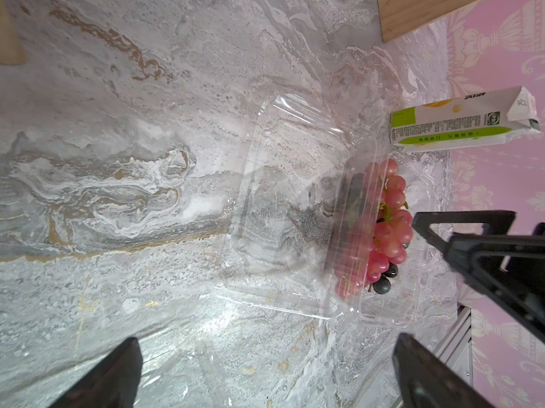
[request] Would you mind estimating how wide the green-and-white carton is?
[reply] Roughly 54mm.
